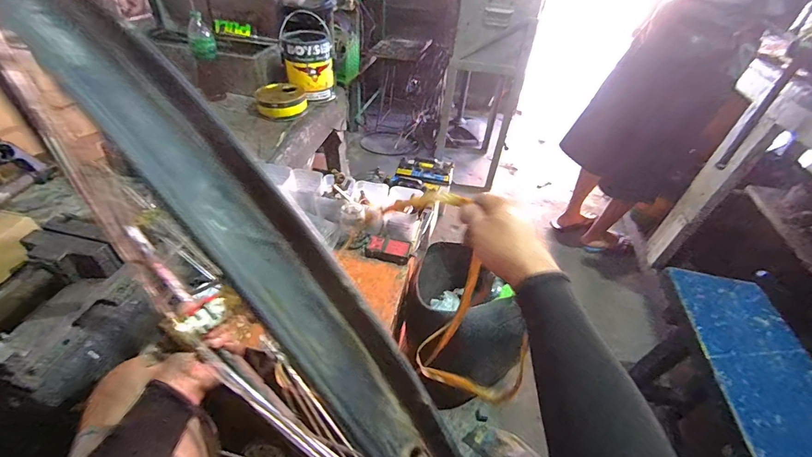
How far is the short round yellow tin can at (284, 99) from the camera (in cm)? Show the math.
Edge pixels: (254, 101), (308, 101)
Physical span ≈ 18.7 cm
Span in the image = 308 - 254 = 54 px
Focal length ≈ 370 px
Depth = focal length × physical span / span in the image = 370 × 18.7 / 54 = 128.1 cm
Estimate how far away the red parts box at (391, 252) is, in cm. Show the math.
Edge pixels: (366, 246), (409, 254)
Physical span ≈ 10.7 cm
Span in the image = √((409 - 366)² + (254 - 246)²) = 44 px
Depth = focal length × physical span / span in the image = 370 × 10.7 / 44 = 90.0 cm
